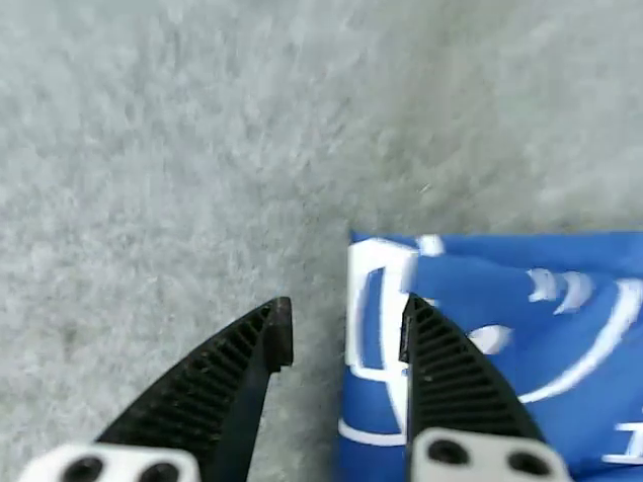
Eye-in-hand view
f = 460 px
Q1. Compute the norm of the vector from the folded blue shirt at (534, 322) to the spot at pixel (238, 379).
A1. 98 millimeters

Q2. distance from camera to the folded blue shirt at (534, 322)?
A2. 147 millimeters

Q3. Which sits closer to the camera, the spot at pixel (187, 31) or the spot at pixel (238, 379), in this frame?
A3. The spot at pixel (238, 379)

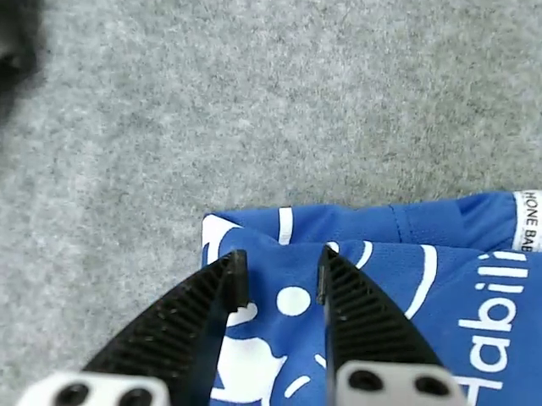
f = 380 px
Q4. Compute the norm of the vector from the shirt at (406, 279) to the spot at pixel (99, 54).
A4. 144 millimeters

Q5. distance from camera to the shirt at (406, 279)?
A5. 134 millimeters

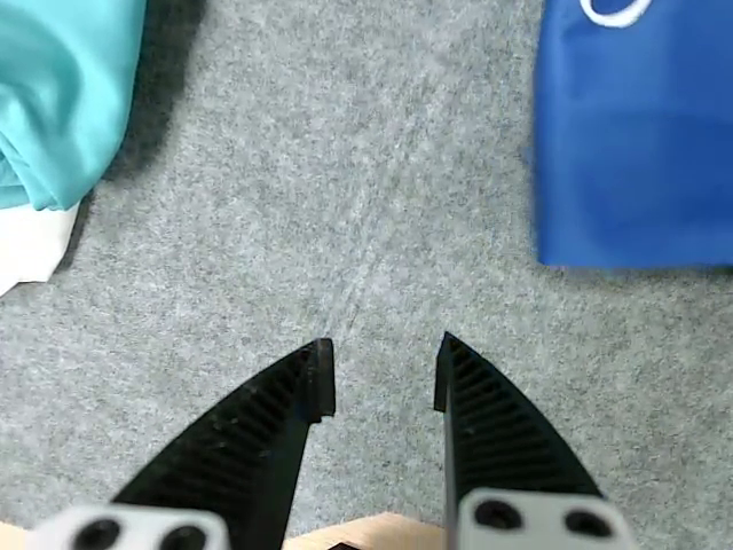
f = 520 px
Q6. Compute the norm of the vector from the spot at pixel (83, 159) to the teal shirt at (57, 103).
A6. 20 millimeters

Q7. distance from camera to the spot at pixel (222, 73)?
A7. 210 millimeters

